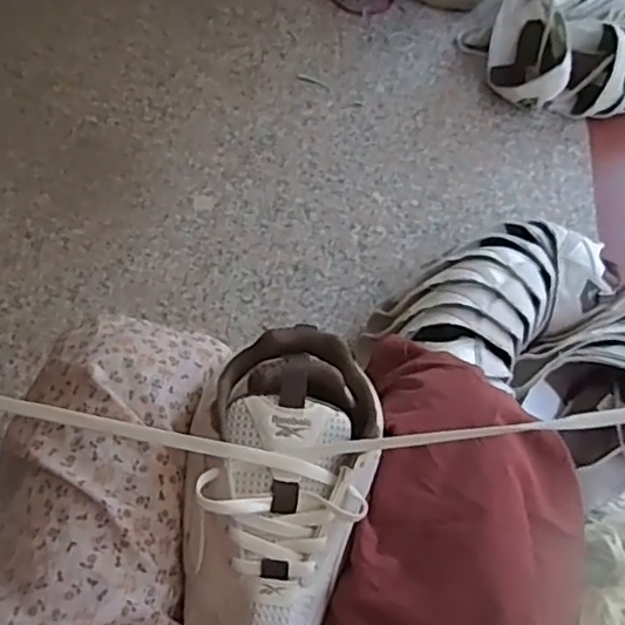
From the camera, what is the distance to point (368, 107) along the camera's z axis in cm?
124.6

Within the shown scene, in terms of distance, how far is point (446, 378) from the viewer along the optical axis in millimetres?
481

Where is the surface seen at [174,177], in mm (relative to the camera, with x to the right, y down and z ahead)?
(-232, -224, 1100)

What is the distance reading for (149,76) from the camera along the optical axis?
123.1cm

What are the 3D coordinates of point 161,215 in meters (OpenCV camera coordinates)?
(-0.244, -0.156, 1.062)

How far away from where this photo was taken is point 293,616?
0.384m

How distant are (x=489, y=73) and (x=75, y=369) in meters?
1.117

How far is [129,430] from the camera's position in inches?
16.36

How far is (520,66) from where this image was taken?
127.4 centimetres

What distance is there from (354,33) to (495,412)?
1098 millimetres

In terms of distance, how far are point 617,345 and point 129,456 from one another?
2.229 ft

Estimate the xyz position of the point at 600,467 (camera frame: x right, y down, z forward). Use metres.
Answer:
(0.346, 0.186, 0.862)

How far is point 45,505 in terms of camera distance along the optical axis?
398 mm

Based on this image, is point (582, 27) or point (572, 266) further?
point (582, 27)

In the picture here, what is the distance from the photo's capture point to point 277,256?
1.046 meters

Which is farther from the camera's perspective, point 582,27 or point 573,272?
point 582,27

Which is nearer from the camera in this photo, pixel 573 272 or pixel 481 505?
pixel 481 505

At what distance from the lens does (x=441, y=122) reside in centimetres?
124.7

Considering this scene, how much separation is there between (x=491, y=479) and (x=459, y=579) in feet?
0.210

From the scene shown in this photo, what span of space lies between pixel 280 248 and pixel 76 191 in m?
0.346

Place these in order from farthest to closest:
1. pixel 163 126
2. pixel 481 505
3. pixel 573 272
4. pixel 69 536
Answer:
pixel 163 126
pixel 573 272
pixel 481 505
pixel 69 536

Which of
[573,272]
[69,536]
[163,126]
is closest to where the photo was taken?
[69,536]

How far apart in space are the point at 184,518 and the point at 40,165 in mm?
849
